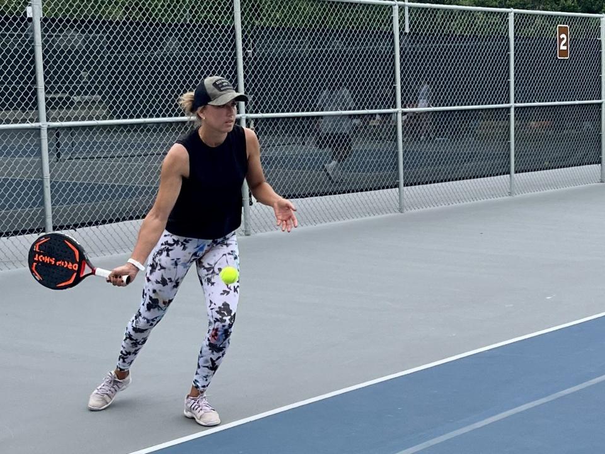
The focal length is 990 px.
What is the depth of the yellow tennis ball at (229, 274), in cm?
486.7
